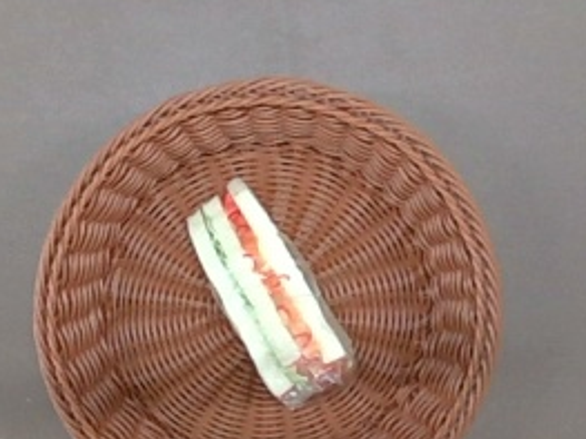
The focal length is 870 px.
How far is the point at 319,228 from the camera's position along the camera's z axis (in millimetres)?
582

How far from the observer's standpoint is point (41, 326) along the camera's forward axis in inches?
20.99

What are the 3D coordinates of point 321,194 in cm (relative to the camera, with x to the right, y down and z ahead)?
(1.8, -1.5, 58.2)

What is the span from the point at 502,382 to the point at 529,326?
4.3 centimetres

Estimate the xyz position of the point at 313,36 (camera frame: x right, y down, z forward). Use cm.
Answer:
(1.2, -11.9, 59.3)

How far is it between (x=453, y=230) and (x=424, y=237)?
31 millimetres

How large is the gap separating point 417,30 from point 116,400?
1.045 feet

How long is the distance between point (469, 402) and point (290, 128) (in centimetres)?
20.8

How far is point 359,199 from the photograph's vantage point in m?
0.58

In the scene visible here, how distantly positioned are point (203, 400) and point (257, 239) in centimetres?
13.1

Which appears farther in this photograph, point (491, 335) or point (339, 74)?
point (339, 74)

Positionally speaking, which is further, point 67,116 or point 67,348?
point 67,116

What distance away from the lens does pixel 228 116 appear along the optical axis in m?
0.55

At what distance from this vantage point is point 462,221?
1.772ft

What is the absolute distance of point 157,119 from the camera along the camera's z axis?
21.02 inches

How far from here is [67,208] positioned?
1.748 ft

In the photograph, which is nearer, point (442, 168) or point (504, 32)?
point (442, 168)

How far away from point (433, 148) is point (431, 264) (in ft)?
0.27

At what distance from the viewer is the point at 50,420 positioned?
1.934 feet

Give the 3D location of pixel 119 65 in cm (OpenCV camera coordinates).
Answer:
(-11.7, -10.1, 58.7)

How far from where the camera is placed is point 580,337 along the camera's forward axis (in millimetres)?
607
